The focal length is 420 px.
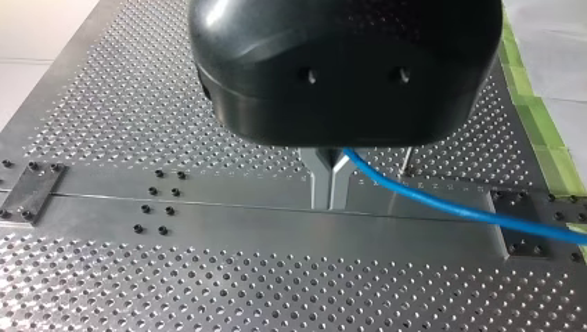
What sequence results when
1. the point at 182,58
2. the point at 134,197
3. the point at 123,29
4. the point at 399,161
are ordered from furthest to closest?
the point at 123,29 > the point at 182,58 > the point at 399,161 > the point at 134,197

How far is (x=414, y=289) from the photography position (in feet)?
1.55

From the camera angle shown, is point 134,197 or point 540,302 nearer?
point 540,302

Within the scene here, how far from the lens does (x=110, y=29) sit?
2.656 feet

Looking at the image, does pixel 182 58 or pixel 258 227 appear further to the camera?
pixel 182 58

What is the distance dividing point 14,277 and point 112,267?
0.11 m

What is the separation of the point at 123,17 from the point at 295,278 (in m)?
0.66

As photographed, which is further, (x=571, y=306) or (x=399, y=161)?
(x=399, y=161)

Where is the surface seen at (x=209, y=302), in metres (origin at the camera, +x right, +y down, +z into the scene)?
(-0.097, 0.134, 0.460)

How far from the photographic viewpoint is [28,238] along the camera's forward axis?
0.51 meters

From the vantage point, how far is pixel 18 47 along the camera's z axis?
0.88 metres

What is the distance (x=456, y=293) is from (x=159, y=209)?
0.37 metres

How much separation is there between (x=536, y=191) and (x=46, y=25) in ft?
3.33

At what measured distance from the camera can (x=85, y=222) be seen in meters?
0.52

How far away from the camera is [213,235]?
0.51 metres

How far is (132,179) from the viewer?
56.9cm

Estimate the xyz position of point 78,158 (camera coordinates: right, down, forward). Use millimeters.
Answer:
(-309, -29, 592)

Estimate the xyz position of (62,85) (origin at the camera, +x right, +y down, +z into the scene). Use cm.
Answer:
(-38.9, -15.5, 69.8)

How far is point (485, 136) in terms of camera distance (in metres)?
0.64

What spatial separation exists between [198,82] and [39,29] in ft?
1.56

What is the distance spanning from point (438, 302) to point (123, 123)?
0.50 metres

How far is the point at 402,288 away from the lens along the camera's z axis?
1.569ft

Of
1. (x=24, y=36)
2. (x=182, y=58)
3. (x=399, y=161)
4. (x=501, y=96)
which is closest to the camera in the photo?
(x=399, y=161)
